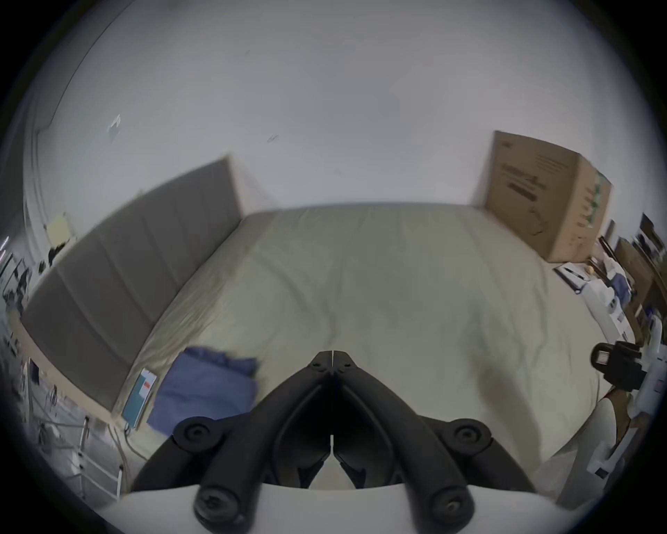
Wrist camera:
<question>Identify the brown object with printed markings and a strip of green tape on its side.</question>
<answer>It is a cardboard box.</answer>
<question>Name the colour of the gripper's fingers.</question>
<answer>Black</answer>
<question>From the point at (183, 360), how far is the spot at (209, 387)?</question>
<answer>11.2 cm</answer>
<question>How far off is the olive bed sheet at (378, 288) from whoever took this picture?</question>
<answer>50.4 cm</answer>
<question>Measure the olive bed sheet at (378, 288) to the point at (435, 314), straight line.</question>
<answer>16.0 cm</answer>
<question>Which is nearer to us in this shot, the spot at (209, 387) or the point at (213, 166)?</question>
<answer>The spot at (209, 387)</answer>
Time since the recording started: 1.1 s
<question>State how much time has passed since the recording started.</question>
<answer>1.1 s have passed since the recording started.</answer>
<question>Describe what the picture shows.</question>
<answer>A wide-angle view over a black gripper shows a bed with a pale greenish sheet, a grey padded headboard, a folded blue cloth and a cardboard box against a white wall.</answer>
